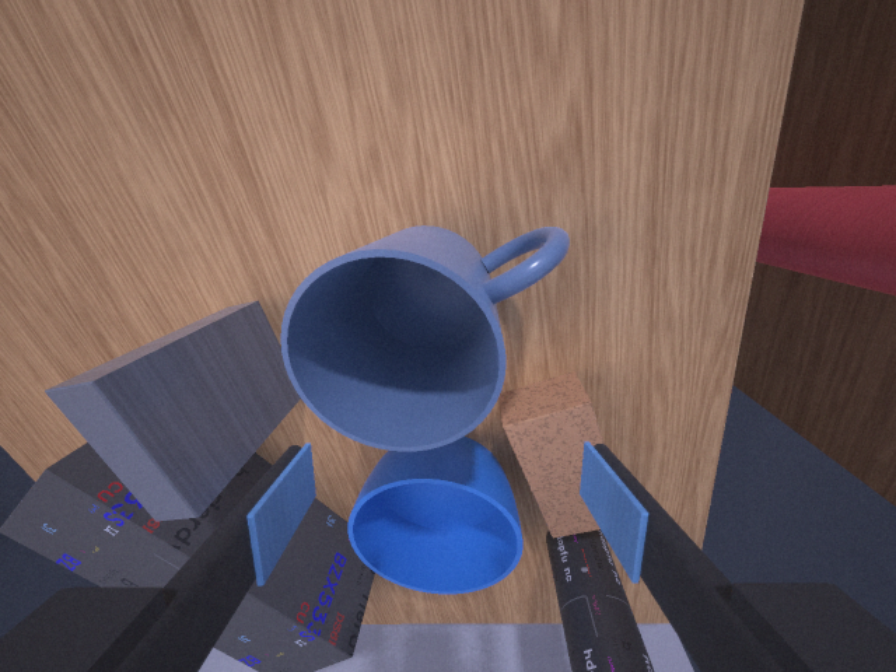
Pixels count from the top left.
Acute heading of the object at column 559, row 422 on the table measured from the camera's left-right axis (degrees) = 67
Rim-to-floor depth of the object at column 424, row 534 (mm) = 49
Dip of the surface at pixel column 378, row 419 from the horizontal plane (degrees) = 89
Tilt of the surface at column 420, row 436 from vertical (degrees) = 1
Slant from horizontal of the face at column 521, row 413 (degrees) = 89
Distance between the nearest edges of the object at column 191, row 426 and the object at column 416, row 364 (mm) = 77
